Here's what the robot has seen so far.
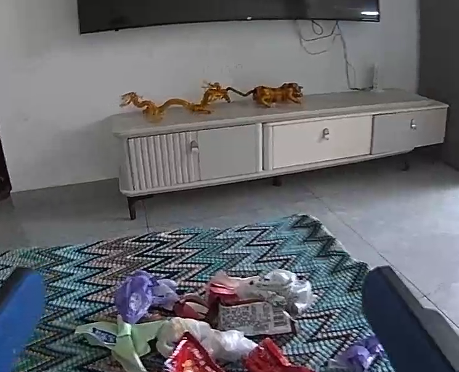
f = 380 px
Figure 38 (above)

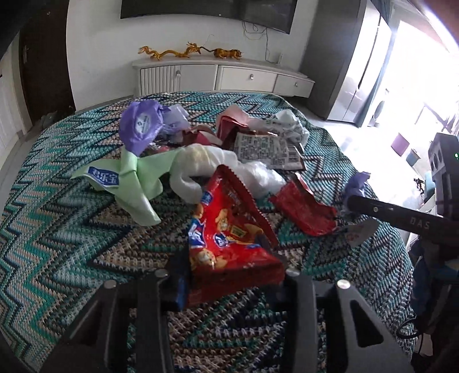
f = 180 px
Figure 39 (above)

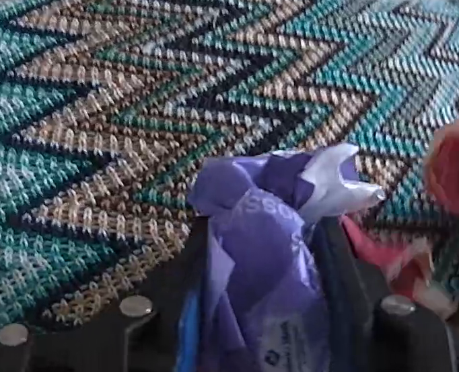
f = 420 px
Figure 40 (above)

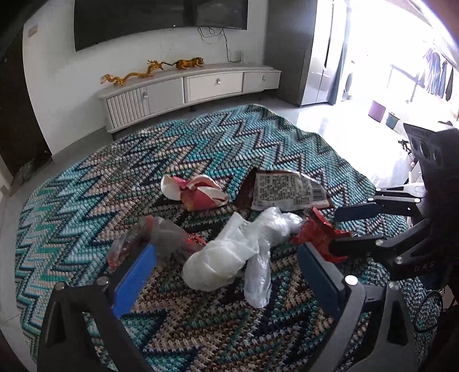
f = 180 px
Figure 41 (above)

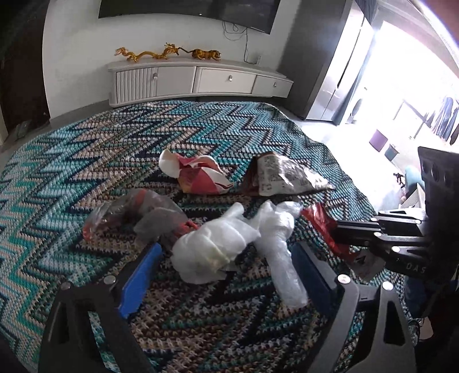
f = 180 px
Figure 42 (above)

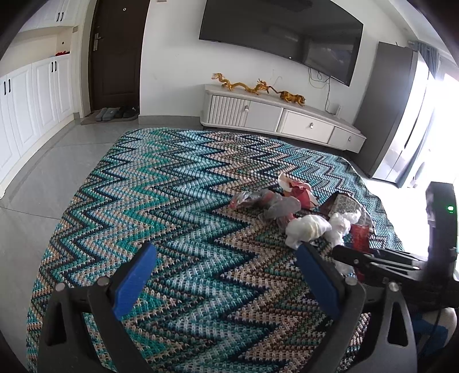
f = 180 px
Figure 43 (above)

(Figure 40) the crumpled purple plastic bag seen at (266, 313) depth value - 0.09 metres
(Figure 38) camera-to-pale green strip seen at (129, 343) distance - 0.37 metres
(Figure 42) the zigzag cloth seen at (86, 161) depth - 0.16 metres
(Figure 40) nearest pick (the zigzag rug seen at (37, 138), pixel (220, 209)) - Pixel (220, 209)
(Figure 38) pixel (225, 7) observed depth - 1.63 metres
